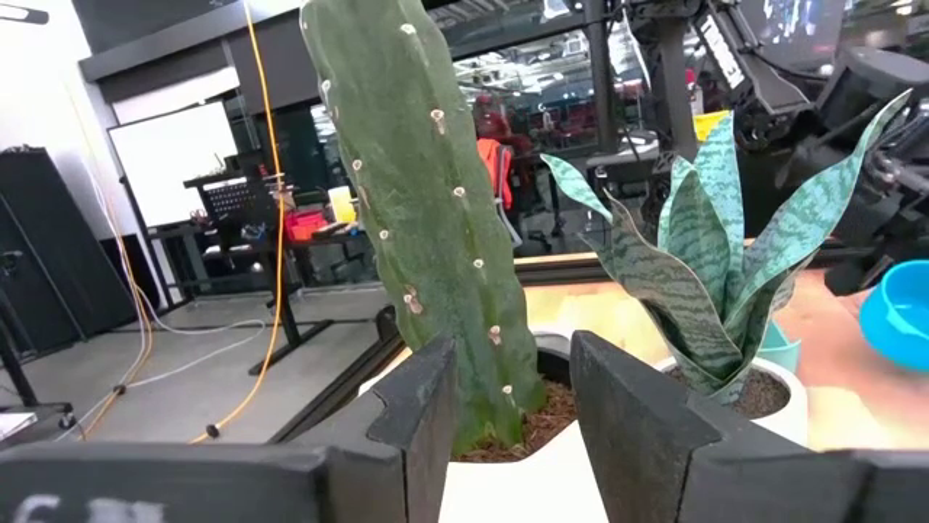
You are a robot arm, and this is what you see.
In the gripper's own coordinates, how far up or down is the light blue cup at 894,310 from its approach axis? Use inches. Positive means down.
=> 4.4
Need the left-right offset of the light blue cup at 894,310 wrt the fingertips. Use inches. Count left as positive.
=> -13.5
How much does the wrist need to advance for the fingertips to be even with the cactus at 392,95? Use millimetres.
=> 96
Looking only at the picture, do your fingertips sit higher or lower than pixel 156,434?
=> higher
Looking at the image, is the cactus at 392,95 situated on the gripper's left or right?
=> left
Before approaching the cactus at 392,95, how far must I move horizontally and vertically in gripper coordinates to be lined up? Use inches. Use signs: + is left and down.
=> (1.6, -2.2)
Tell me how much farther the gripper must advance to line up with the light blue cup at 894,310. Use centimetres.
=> 25.7
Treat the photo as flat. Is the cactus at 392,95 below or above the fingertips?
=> above
